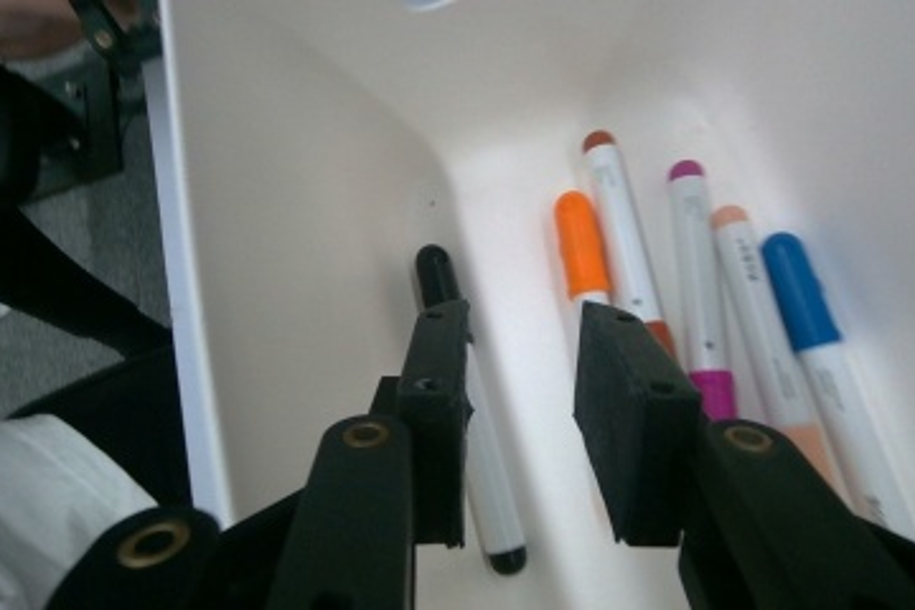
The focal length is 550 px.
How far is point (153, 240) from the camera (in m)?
1.08
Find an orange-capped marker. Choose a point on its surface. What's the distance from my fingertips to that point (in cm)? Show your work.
Where the fingertips would meet: at (514, 337), depth: about 11.2 cm
Orange-capped marker: at (575, 222), depth: about 22.7 cm
Ahead = object depth - fingertip depth = 22.7 - 11.2 = 11.5 cm
Right of the fingertips: about 3.4 cm
Down from the fingertips: about -4.0 cm
Straight-line distance = sqrt(ahead^2 + right^2 + down^2) = sqrt(11.5^2 + 3.4^2 + (-4.0)^2) = 12.6 cm
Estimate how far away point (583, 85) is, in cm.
23.3
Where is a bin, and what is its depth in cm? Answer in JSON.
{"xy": [377, 125], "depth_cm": 21.7}
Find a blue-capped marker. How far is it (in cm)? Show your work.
Pixel: (817, 336)
Opposite edges: (817, 396), (855, 381)
Apparent span = sqrt((855 - 817)^2 + (396 - 381)^2) = 41 px
True span: about 1.5 cm
Distance from the camera = focal length * true span / apparent span = 550 * 1.5 / 41 = 20.1 cm
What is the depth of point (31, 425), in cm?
35.5
